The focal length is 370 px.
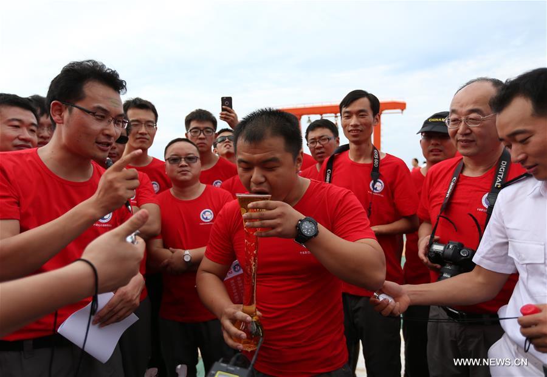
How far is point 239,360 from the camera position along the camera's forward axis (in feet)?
4.83

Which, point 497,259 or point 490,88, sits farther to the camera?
point 490,88

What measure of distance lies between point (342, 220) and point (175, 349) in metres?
2.14

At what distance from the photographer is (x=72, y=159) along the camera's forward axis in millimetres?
2008

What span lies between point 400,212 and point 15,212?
2903 mm

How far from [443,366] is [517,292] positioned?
3.18ft

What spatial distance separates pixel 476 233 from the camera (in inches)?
94.3

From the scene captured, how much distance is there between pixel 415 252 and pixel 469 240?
1.32 meters

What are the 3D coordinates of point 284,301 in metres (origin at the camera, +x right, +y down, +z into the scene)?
(0.06, 0.57, 1.85)

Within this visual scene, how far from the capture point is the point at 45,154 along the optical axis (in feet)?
6.46

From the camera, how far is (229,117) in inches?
149

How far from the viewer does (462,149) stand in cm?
251

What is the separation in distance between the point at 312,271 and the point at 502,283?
1005 mm

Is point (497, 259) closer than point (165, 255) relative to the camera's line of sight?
Yes

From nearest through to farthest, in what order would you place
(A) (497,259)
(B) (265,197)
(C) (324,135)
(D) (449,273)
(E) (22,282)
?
(E) (22,282), (B) (265,197), (A) (497,259), (D) (449,273), (C) (324,135)

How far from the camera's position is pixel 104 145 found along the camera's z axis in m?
2.04

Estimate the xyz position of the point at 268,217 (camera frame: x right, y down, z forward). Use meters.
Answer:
(-0.02, 0.12, 1.53)

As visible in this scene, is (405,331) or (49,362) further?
(405,331)

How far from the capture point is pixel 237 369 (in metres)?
1.33

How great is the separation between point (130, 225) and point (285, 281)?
0.94m

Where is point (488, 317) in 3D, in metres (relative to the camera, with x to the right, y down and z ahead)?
(1.33, 0.80, 2.27)

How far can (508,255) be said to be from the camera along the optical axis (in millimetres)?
1835

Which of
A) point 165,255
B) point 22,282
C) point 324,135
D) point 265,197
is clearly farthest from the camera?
point 324,135
